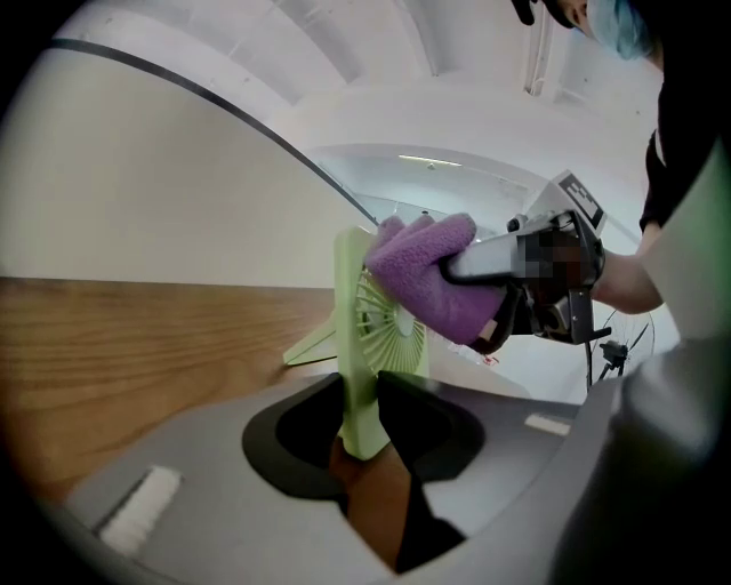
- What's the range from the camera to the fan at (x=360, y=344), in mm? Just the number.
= 101
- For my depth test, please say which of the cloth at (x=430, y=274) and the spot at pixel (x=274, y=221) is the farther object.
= spot at pixel (x=274, y=221)
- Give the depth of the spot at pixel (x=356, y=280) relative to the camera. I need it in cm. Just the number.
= 10.6
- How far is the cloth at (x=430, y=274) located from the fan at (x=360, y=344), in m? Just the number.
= 0.065
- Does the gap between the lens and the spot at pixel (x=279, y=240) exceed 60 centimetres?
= No
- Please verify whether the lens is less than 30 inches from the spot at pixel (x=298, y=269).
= Yes
